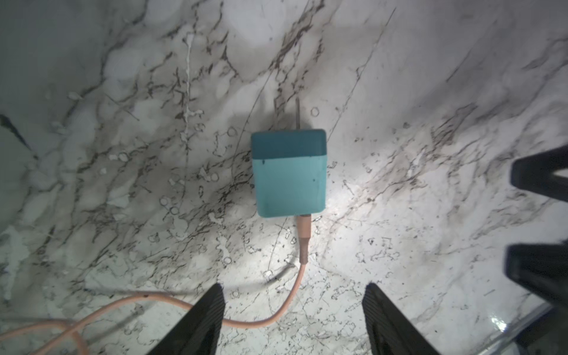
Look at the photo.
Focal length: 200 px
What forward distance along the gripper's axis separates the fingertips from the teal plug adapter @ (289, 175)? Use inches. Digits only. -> 1.1
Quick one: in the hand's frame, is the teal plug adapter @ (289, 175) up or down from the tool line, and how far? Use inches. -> up 1.8
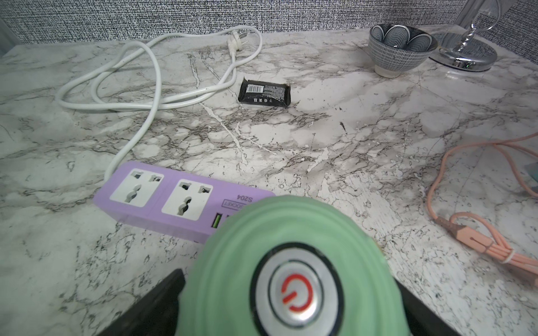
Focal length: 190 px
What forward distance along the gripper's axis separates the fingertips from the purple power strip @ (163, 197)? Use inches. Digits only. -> 2.8
